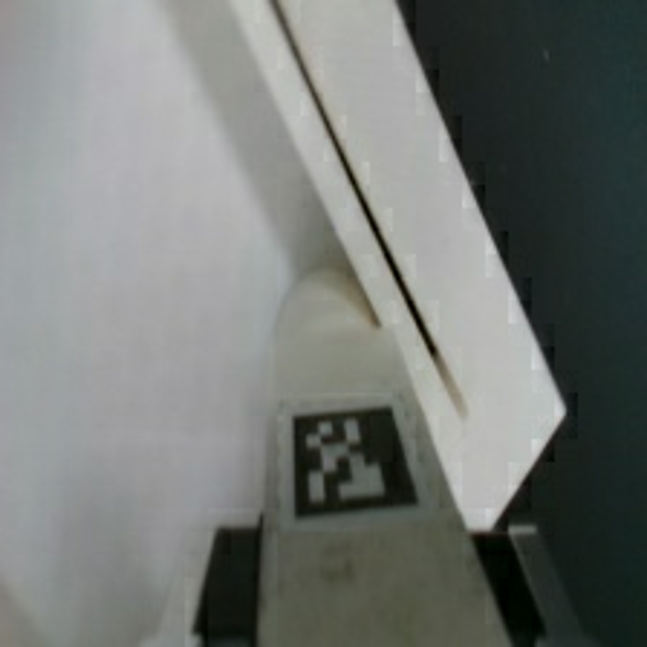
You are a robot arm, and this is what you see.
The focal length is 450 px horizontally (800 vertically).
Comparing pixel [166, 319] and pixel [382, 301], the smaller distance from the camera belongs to pixel [382, 301].
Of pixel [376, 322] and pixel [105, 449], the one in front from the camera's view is pixel [376, 322].
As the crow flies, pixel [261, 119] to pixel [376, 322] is 5 cm.
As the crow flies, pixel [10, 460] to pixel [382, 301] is 12 cm.
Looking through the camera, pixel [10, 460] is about 14 cm away.
